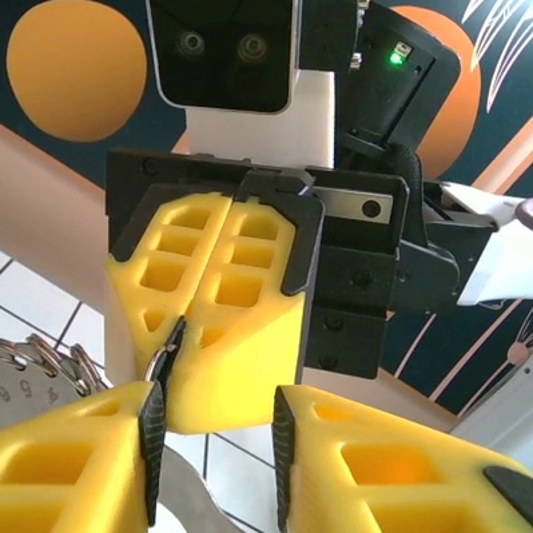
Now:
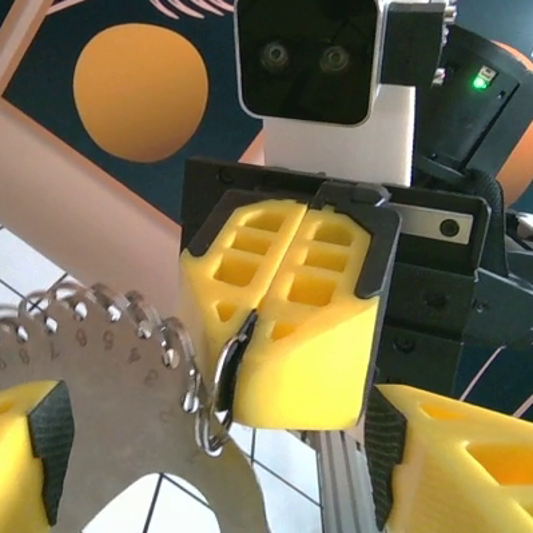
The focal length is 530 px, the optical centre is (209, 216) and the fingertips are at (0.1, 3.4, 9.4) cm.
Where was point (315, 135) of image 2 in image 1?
[238, 122]
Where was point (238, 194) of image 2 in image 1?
[162, 189]
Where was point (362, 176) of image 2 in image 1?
[287, 161]
